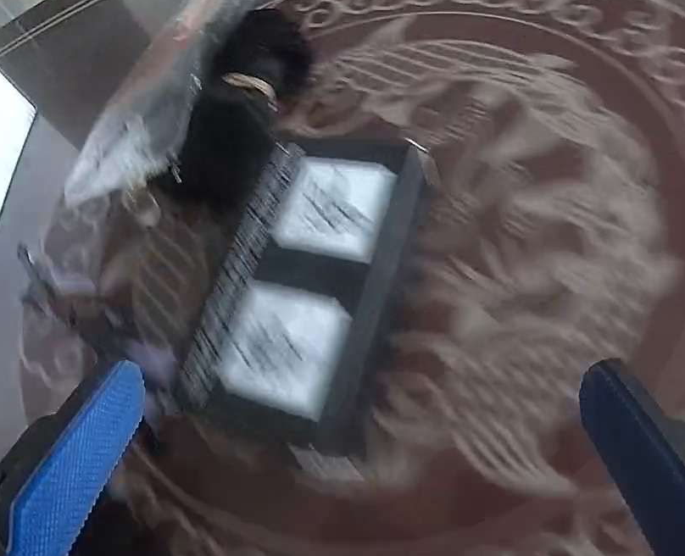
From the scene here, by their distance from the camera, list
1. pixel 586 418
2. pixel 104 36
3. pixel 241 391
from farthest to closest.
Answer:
pixel 104 36 > pixel 241 391 > pixel 586 418

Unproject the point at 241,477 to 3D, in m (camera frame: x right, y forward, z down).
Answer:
(-0.033, 0.163, 0.066)

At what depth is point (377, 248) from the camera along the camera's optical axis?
0.471 feet

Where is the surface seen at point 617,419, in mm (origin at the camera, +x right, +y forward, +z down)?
(55, 93, 30)

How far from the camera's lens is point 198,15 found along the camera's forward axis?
0.610 ft

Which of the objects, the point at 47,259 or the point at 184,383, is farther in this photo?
the point at 47,259

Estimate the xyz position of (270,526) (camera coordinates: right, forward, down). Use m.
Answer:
(-0.023, 0.153, 0.080)

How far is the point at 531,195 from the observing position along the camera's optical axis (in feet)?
0.559

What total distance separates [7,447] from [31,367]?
0.041 metres

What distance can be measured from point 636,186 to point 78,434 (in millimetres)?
176

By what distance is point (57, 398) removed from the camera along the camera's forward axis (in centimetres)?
19.9

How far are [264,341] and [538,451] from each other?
3.29 inches

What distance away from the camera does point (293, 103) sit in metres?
0.224

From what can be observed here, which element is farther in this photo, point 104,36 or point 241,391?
point 104,36

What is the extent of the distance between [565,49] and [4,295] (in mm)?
298

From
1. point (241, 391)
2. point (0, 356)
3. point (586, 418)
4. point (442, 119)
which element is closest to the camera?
point (586, 418)

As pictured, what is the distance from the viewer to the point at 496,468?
14.0 cm

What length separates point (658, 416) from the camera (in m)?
0.083

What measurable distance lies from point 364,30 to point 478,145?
3.61 inches

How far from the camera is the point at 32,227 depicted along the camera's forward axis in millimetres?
252

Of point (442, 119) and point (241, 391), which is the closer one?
point (241, 391)

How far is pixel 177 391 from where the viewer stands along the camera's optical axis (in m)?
0.143

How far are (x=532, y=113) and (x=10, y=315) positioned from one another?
0.856ft
